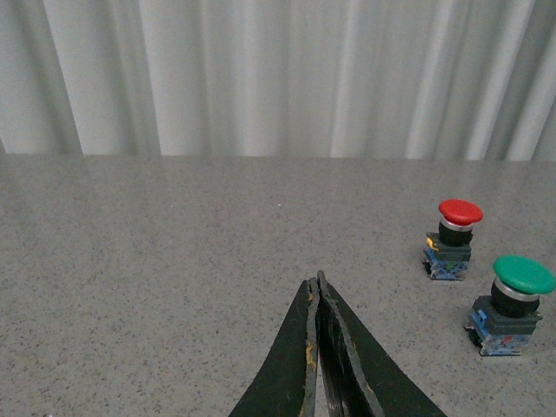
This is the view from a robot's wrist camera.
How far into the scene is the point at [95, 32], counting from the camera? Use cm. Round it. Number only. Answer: 57
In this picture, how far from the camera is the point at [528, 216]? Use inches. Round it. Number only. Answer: 18
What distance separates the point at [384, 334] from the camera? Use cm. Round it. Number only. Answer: 29
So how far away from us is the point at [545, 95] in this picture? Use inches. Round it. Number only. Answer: 23
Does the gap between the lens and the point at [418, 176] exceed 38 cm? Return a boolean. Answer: true
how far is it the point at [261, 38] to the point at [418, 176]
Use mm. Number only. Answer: 345
